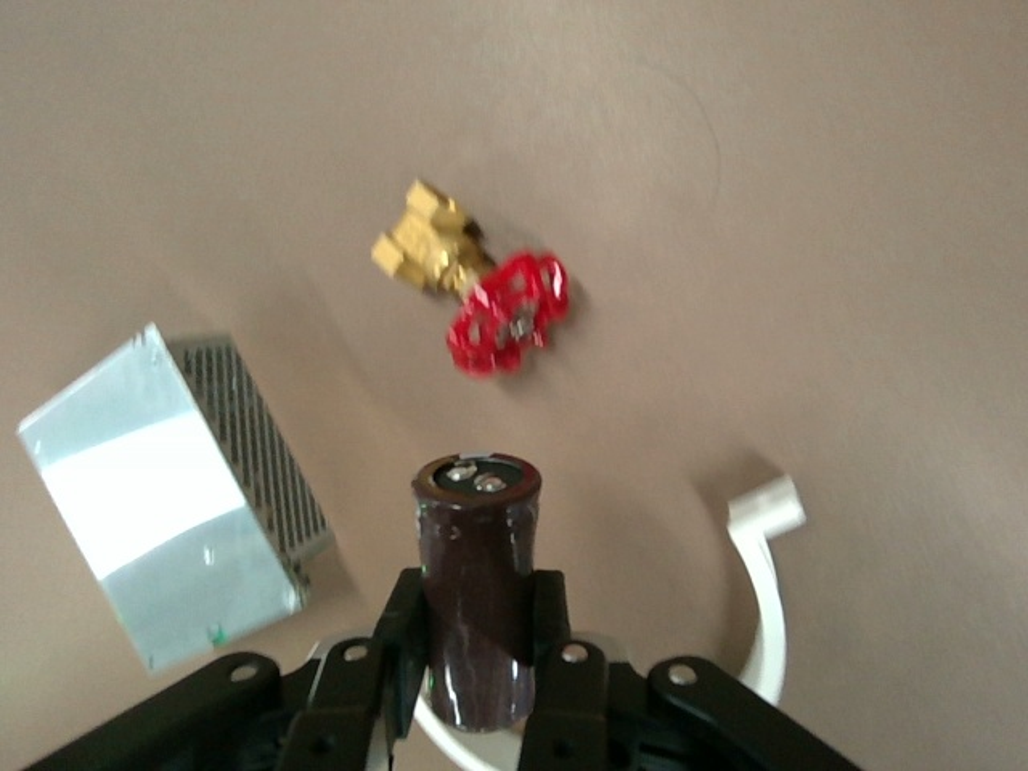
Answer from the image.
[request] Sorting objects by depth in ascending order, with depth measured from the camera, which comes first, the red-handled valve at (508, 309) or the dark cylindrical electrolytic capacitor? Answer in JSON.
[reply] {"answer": "the dark cylindrical electrolytic capacitor"}
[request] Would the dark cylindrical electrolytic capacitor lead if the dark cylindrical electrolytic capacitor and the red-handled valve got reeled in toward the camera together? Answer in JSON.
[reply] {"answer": "yes"}
